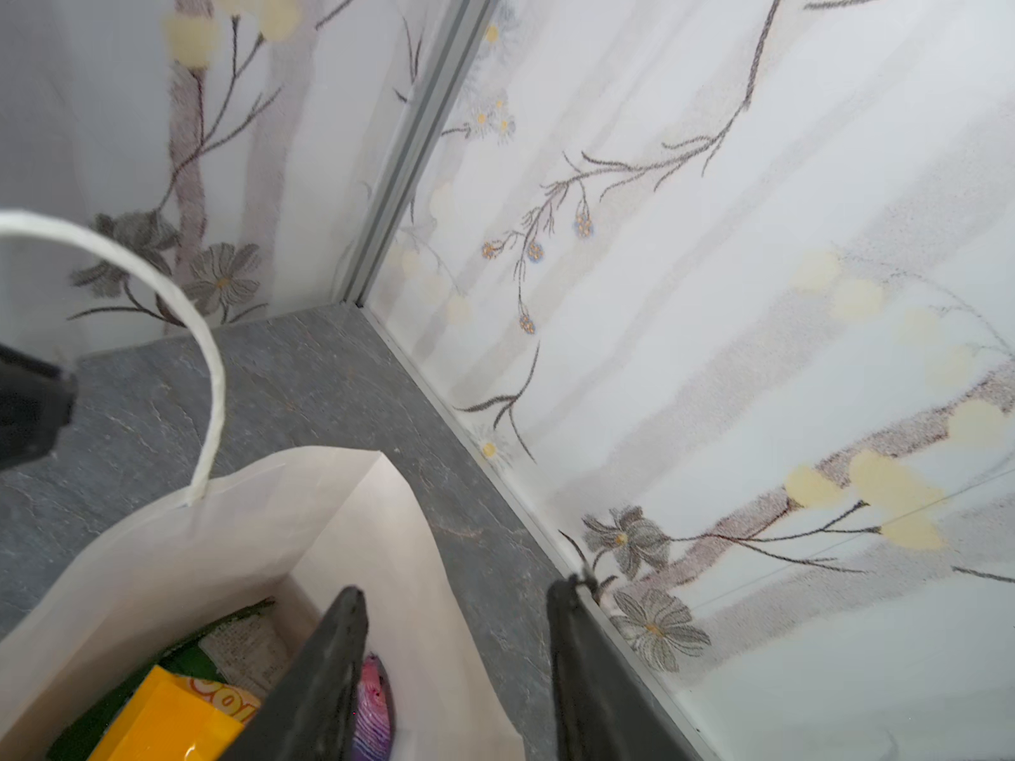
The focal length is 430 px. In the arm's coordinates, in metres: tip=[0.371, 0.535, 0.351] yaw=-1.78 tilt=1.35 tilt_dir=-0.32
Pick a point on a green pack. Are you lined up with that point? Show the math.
Green pack: at (196, 658)
Where the gripper would land, going straight down: below the image
Offset right in the image ≈ -0.049 m
Offset up in the image ≈ 0.058 m
Image right, in the arm's axes = (cos(yaw), sin(yaw)) = (cos(-1.78), sin(-1.78)) = (-0.208, -0.978)
Image up, in the arm's axes = (-sin(yaw), cos(yaw)) = (0.978, -0.208)
Move = offset right * image right + offset up * image up = -0.049 * (-0.208, -0.978) + 0.058 * (0.978, -0.208) = (0.067, 0.036) m
Target = tip + move = (0.371, 0.535) + (0.067, 0.036) = (0.438, 0.571) m
Distance to move = sqrt(0.067^2 + 0.036^2) = 0.076 m
Lined up (within 0.02 m)? 0.076 >= 0.02, so no
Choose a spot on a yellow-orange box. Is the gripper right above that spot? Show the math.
Yellow-orange box: at (170, 721)
Where the gripper would land, going straight down: below the image
Offset right in the image ≈ -0.048 m
Offset up in the image ≈ 0.002 m
Image right, in the arm's axes = (cos(yaw), sin(yaw)) = (cos(-1.78), sin(-1.78)) = (-0.208, -0.978)
Image up, in the arm's axes = (-sin(yaw), cos(yaw)) = (0.978, -0.208)
Move = offset right * image right + offset up * image up = -0.048 * (-0.208, -0.978) + 0.002 * (0.978, -0.208) = (0.012, 0.047) m
Target = tip + move = (0.371, 0.535) + (0.012, 0.047) = (0.383, 0.582) m
Distance to move = sqrt(0.012^2 + 0.047^2) = 0.049 m
Lined up (within 0.02 m)? 0.049 >= 0.02, so no
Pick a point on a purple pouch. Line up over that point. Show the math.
Purple pouch: at (375, 705)
Where the gripper would land, going straight down: below the image
Offset right in the image ≈ 0.046 m
Offset up in the image ≈ 0.025 m
Image right, in the arm's axes = (cos(yaw), sin(yaw)) = (cos(-1.78), sin(-1.78)) = (-0.208, -0.978)
Image up, in the arm's axes = (-sin(yaw), cos(yaw)) = (0.978, -0.208)
Move = offset right * image right + offset up * image up = 0.046 * (-0.208, -0.978) + 0.025 * (0.978, -0.208) = (0.015, -0.050) m
Target = tip + move = (0.371, 0.535) + (0.015, -0.050) = (0.386, 0.485) m
Distance to move = sqrt(0.015^2 + (-0.050)^2) = 0.052 m
Lined up to begin with (within 0.02 m)? 0.052 >= 0.02, so no
